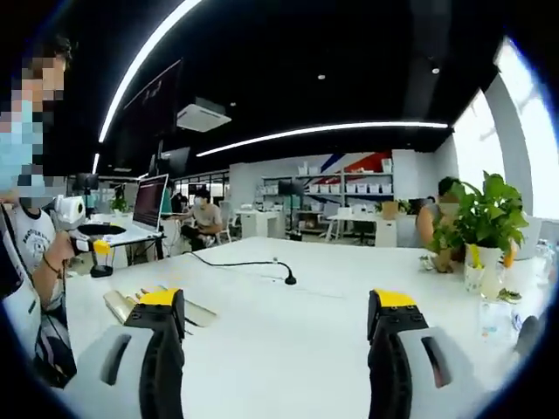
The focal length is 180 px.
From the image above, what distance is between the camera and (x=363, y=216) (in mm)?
2617

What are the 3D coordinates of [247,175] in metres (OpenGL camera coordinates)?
(-0.952, 1.048, -5.727)

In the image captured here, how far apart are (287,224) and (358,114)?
294.7 cm

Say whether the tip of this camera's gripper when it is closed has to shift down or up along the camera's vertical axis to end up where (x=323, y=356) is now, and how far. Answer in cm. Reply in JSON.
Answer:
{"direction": "down", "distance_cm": 18.6}

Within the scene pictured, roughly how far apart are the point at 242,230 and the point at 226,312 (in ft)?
10.250

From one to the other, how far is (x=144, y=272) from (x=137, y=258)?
1.966 m

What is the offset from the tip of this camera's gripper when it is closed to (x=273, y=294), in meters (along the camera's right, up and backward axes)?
(-0.022, -0.174, -0.329)

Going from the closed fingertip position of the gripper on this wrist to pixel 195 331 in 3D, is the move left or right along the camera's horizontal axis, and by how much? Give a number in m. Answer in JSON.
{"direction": "left", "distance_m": 0.170}

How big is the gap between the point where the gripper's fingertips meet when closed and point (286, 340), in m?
0.233

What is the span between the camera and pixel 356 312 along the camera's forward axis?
0.343 m

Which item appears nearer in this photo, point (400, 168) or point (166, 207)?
point (166, 207)

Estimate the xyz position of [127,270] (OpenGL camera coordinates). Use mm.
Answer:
(-549, -224, -477)

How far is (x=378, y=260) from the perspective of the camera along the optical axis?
2.259 ft

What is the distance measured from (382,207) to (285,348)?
2.899 m

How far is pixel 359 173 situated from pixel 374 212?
2.025 metres

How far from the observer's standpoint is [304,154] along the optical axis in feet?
16.967

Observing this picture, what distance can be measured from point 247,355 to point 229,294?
0.231m

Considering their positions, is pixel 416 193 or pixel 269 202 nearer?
pixel 416 193

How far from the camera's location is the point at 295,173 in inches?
206.09

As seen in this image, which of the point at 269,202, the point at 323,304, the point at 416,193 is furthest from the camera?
the point at 269,202

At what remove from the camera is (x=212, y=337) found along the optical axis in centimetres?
26.5

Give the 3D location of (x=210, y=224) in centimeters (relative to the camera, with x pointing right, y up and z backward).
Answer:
(-87.0, -20.6, -229.3)

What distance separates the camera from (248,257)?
79.5 cm

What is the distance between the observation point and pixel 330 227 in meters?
2.993

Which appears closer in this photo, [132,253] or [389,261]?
[389,261]

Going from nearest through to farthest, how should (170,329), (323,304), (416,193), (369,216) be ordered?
(170,329), (323,304), (369,216), (416,193)

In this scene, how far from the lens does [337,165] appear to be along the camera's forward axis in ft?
15.645
